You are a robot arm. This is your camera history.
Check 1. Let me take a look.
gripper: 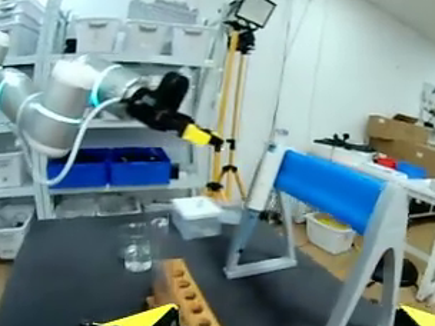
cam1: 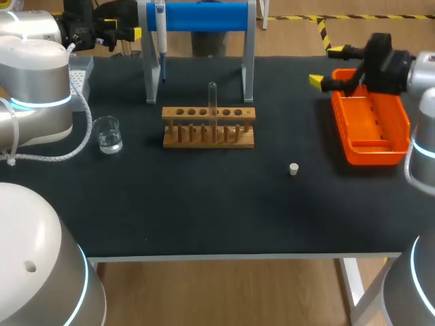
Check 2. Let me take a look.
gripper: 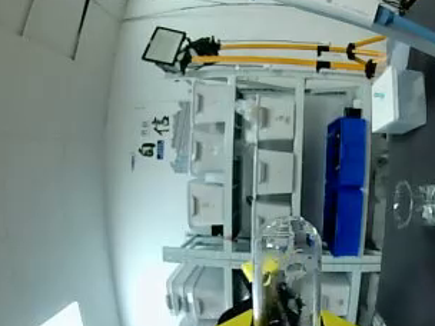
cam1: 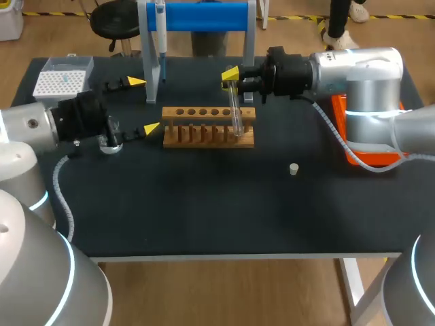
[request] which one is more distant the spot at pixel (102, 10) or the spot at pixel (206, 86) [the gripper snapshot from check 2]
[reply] spot at pixel (102, 10)
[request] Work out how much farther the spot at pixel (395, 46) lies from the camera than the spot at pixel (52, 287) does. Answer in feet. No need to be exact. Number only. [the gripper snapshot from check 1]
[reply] 9
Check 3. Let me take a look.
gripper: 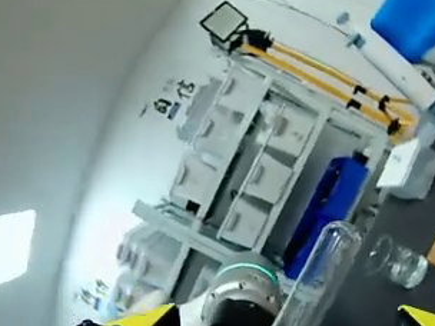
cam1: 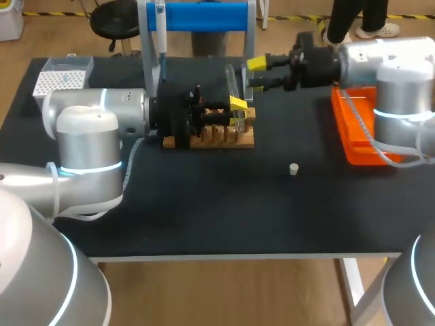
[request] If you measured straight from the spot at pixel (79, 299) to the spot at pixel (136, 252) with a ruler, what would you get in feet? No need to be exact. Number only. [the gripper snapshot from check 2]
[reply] 2
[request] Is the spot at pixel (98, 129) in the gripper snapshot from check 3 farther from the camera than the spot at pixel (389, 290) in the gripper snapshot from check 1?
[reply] Yep.
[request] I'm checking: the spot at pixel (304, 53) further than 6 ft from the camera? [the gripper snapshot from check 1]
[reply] Yep.
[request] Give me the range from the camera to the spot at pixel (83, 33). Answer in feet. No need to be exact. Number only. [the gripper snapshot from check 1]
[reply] 5
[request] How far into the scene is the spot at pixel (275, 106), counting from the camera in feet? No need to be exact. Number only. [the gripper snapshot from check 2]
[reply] 6
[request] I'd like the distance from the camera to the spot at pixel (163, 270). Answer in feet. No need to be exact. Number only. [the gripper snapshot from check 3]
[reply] 6
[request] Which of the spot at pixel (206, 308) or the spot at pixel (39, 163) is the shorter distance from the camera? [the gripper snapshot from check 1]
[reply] spot at pixel (206, 308)
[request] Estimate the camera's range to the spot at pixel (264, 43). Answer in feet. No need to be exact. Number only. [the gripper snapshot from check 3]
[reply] 6
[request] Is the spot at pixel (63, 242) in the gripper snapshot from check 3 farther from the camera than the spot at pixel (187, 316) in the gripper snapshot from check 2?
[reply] Yep.
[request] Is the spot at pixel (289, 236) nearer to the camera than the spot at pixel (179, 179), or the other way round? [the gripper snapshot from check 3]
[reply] spot at pixel (179, 179)
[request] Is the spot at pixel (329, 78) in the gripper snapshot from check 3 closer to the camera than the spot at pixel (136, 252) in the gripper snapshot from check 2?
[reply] Yep.
